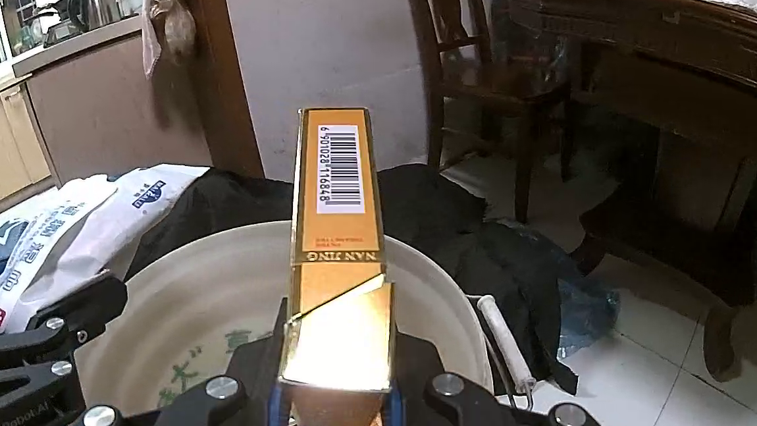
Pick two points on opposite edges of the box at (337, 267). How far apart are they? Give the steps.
Actual span ≈ 2.2 cm
Edge pixels: (291, 264), (385, 272)
Span in the image = √((385 − 291)² + (272 − 264)²) = 94 px
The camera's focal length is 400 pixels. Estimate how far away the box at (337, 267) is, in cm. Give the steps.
Depth = focal length × actual span ÷ span in the image = 400 × 2.2 ÷ 94 = 9.4 cm
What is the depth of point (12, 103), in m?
1.851
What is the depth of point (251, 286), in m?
0.322
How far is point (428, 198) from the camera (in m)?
1.078
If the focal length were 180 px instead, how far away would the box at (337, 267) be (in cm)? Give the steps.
Depth = focal length × actual span ÷ span in the image = 180 × 2.2 ÷ 94 = 4.2 cm
